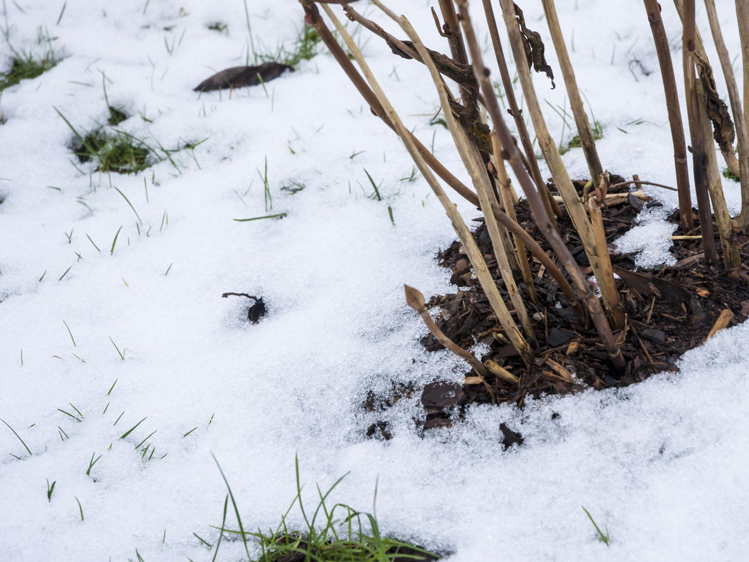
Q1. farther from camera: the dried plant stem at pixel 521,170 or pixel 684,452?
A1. pixel 684,452

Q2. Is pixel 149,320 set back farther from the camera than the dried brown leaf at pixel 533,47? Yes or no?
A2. Yes

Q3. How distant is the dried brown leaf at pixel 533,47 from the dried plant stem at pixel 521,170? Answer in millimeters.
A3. 129

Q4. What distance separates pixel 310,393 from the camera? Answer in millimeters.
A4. 739

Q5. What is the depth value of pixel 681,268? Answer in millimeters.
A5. 771

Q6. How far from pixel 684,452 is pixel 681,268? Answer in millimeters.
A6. 196

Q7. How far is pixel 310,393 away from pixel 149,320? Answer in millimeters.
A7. 226

